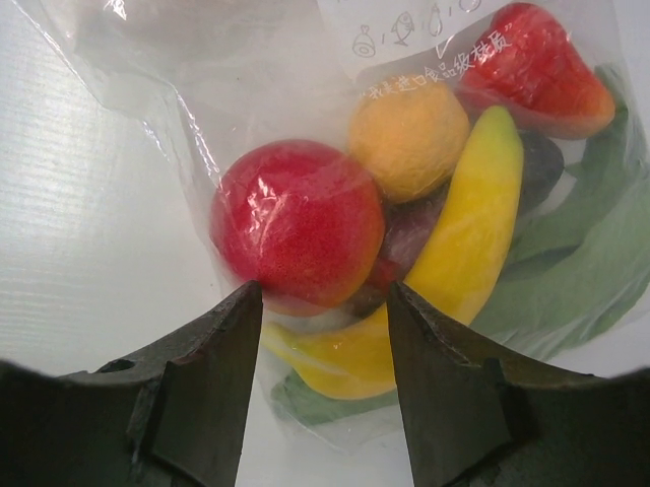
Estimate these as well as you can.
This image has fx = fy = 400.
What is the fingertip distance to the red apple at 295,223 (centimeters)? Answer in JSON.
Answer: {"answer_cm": 2.7}
